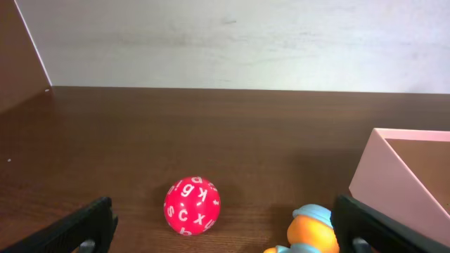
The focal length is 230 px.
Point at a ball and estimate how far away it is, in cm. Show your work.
Pixel: (193, 199)
Edges: (192, 177), (192, 235)
Size in pixels = 235 - 177 = 58 px
Actual size: about 6.0 cm
Depth = focal length * actual size / size in pixels = 230 * 6.0 / 58 = 23.8 cm
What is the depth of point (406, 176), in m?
0.206
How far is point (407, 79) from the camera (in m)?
0.577
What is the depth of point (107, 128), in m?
0.460
